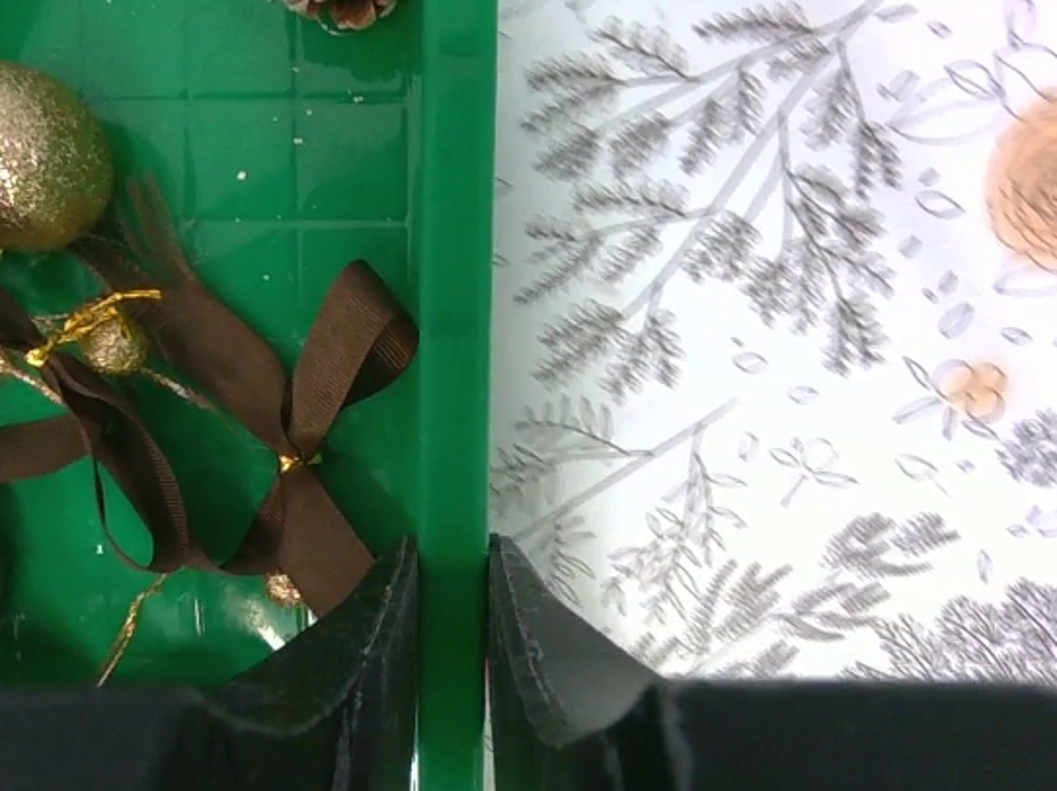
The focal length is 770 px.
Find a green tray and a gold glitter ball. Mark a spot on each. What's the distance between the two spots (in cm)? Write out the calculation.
Green tray: at (305, 149), depth ≈ 18.4 cm
Gold glitter ball: at (10, 160), depth ≈ 16.4 cm
Offset in the image plane ≈ 6.1 cm
Depth offset = 18.4 - 16.4 = 2.0 cm
Total distance = √(offset in the image plane² + depth offset²) = √(6.1² + 2.0²) = 6.4 cm
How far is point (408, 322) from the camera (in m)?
0.183
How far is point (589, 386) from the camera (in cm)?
18.7
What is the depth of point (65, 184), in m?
0.171
